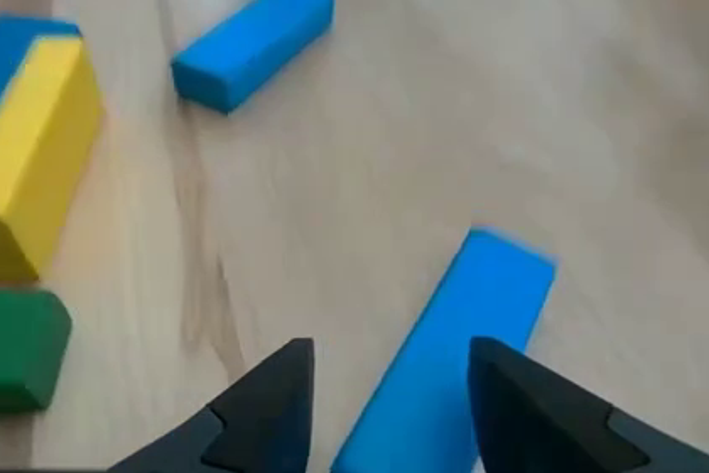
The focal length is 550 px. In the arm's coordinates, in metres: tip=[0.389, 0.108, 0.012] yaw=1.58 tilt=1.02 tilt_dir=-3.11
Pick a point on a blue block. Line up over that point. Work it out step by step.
Blue block: at (446, 386)
Going straight down, the gripper lands at: (392, 388)
Error right in the image ≈ 0.012 m
Error up in the image ≈ 0.001 m
Image right, in the arm's axes = (cos(yaw), sin(yaw)) = (cos(1.58), sin(1.58)) = (-0.009, 1.000)
Image up, in the arm's axes = (-sin(yaw), cos(yaw)) = (-1.000, -0.009)
Move = error right · image right + error up · image up = 0.012 · (-0.009, 1.000) + 0.001 · (-1.000, -0.009) = (-0.001, 0.012) m
Goal = tip + move = (0.389, 0.108) + (-0.001, 0.012) = (0.388, 0.120) m
Length of the move = √((-0.001)² + 0.012²) = 0.012 m
Already lined up (within 0.02 m)? 0.012 < 0.02, so yes
